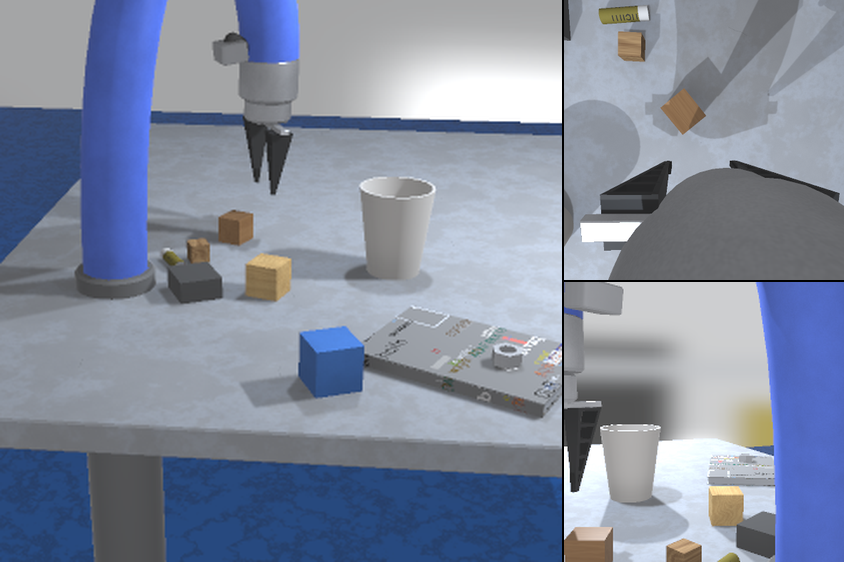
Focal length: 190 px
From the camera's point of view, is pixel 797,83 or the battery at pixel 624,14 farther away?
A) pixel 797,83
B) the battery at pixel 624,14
A)
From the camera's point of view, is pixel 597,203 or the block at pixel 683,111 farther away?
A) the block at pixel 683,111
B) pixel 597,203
B)
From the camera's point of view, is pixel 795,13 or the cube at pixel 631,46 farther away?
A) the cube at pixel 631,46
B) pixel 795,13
B)
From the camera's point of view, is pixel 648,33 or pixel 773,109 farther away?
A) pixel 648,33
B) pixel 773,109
B)
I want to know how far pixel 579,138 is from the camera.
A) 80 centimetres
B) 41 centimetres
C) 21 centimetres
C)
